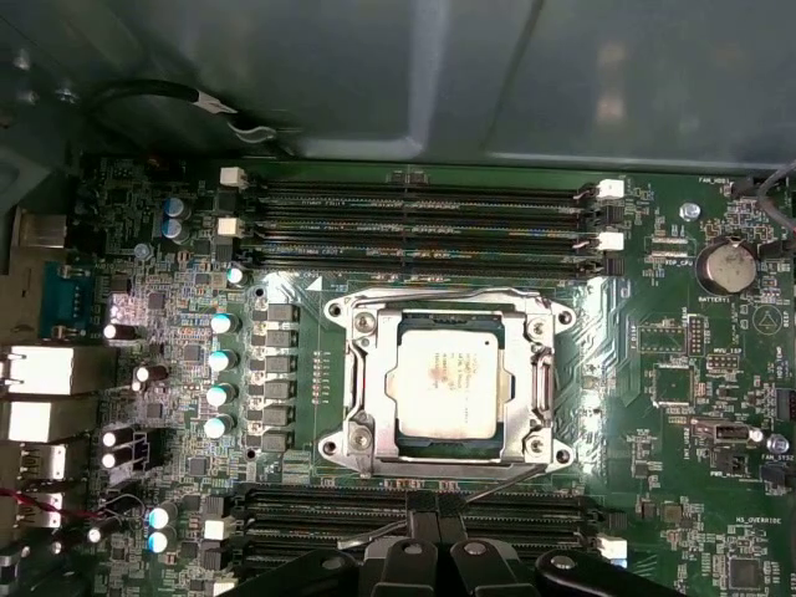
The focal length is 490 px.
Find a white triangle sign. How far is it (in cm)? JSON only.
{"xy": [771, 317], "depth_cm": 20.2}
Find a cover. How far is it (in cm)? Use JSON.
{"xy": [542, 373], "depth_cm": 19.4}
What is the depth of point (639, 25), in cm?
11.7
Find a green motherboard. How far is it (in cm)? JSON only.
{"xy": [672, 430], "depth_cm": 19.9}
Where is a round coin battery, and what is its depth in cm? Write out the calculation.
Location: (726, 265)
Edge pixels: (726, 236), (726, 294)
Size in pixels = 294 − 236 = 58 px
Physical size ≈ 2.3 cm
Distance from the camera = focal length × physical size / size in pixels = 490 × 2.3 / 58 = 19.4 cm
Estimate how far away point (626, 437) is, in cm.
19.9
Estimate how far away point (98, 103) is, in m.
0.153
